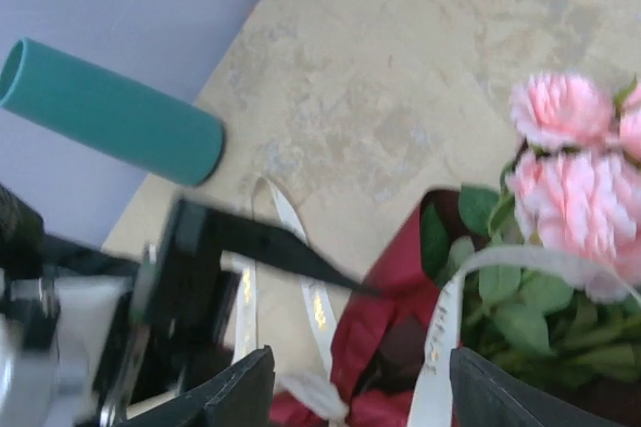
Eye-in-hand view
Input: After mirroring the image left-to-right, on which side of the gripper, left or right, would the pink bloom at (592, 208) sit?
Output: Left.
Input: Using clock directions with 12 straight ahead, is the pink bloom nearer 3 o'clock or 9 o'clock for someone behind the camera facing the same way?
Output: 3 o'clock.
